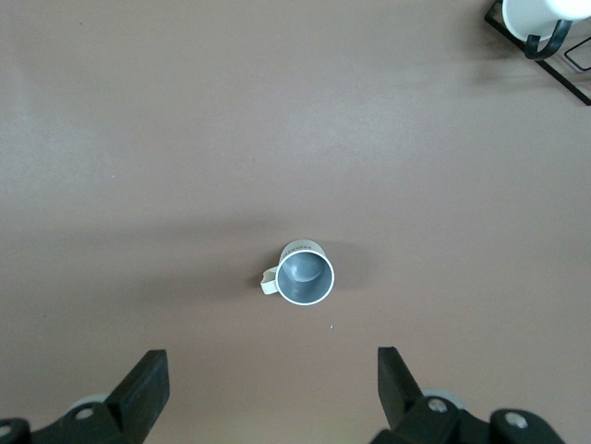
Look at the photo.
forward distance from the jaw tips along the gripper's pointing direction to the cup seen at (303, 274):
434 millimeters
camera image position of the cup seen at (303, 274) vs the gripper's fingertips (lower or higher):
higher
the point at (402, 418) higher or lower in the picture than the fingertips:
lower
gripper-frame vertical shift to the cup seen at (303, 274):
77 millimeters down
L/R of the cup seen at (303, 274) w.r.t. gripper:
right
